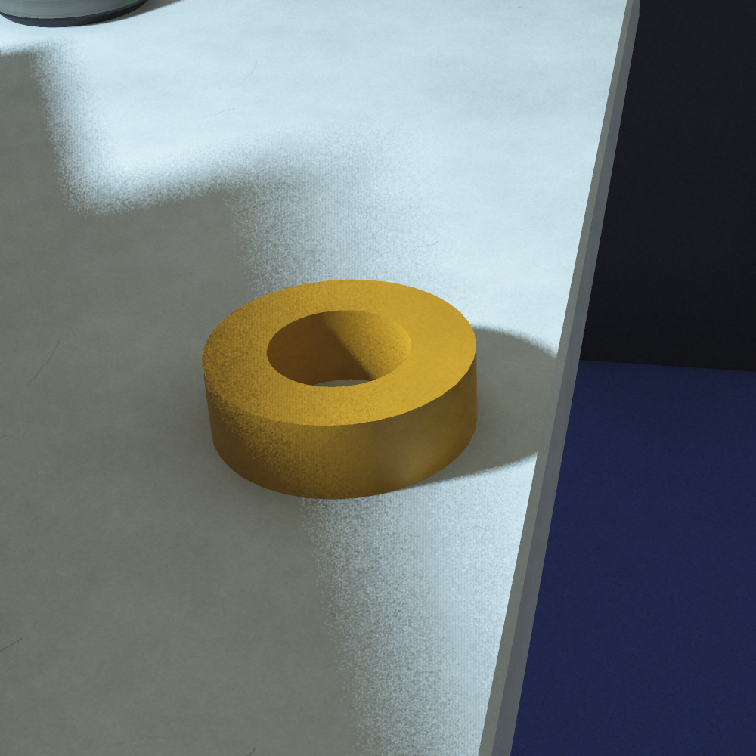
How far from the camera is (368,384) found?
0.324m

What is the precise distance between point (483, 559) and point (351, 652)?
0.036 metres

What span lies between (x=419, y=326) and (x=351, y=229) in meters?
0.089

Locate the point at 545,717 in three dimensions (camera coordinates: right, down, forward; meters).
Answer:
(0.145, 0.293, 1.318)

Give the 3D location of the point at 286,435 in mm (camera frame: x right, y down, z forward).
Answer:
(-19, 12, 316)

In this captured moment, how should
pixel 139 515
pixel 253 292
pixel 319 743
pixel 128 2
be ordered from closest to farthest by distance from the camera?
1. pixel 319 743
2. pixel 139 515
3. pixel 253 292
4. pixel 128 2

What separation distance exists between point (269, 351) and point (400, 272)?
7.3 cm

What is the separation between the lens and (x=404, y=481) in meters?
0.324

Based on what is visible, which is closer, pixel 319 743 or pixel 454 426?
pixel 319 743

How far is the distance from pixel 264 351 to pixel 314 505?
0.126ft

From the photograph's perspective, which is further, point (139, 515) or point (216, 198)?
point (216, 198)

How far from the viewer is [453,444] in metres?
0.330

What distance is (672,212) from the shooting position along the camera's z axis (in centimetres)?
166.0

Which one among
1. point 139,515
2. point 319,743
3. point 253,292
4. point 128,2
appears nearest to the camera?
point 319,743

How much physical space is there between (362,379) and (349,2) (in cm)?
26.3

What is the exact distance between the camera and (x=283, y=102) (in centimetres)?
50.3

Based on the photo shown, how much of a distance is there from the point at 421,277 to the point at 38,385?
10.3 cm

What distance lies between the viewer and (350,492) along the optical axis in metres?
0.322

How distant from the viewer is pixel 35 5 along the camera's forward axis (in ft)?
1.859

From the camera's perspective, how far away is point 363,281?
0.362 meters

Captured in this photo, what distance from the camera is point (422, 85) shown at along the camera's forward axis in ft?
1.673

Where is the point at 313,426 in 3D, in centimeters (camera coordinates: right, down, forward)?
(-1.3, 1.0, 31.3)
